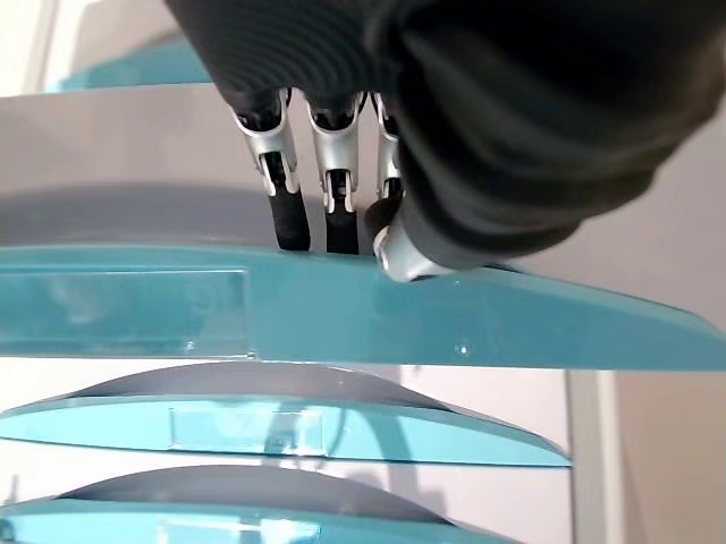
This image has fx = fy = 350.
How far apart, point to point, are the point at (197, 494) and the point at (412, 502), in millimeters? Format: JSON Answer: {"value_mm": 121}
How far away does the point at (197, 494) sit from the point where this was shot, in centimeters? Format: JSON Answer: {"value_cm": 19.8}
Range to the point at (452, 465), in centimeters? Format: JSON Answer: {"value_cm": 20.0}
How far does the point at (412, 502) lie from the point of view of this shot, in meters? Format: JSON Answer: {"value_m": 0.201}
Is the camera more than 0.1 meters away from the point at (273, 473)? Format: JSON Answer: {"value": true}
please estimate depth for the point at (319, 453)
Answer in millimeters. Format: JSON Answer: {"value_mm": 194}
